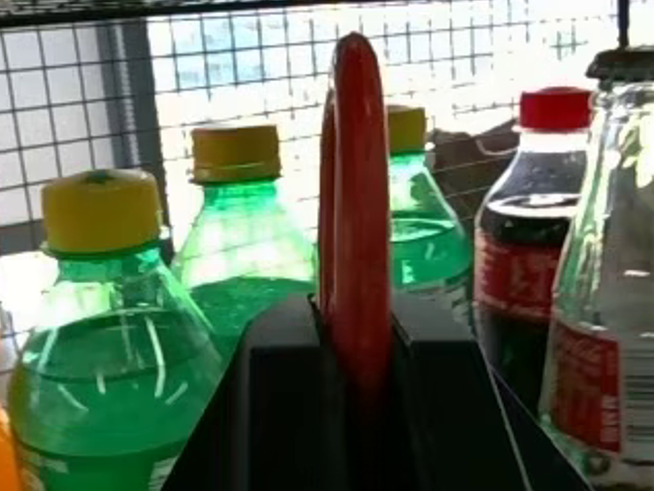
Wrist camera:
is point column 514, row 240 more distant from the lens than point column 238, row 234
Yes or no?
yes
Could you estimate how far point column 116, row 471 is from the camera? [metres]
0.194 m
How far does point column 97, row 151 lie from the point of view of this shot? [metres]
0.756 m
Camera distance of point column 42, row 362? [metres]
0.200 m
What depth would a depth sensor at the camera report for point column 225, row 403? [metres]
0.071 m
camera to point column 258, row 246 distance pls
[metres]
0.272 m
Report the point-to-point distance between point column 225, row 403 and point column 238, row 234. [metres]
0.202 m
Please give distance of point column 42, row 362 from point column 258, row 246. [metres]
0.092 m
